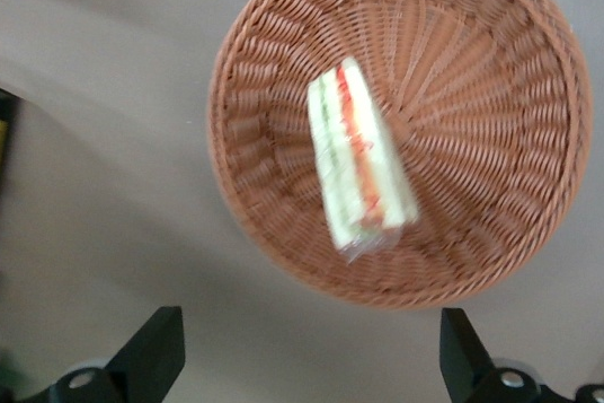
Along the approach vector, what's the offset from the TCP to the sandwich at x=357, y=164?
Answer: 143 millimetres
teleop check: sideways distance from claw to the sandwich at x=357, y=164?
Answer: Right 20 millimetres
How far should I advance the hand so its fingertips are level with the basket at x=514, y=44?
Answer: 194 millimetres
Is the target, the basket at x=514, y=44, left or right of where the fingers are?
Answer: Right
